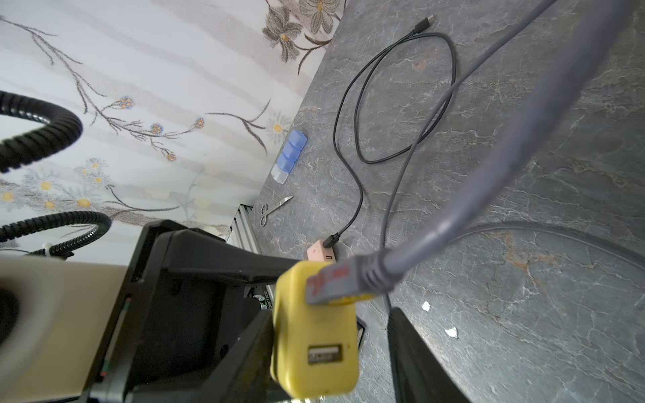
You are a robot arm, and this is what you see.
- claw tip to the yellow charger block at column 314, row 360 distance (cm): 1.4
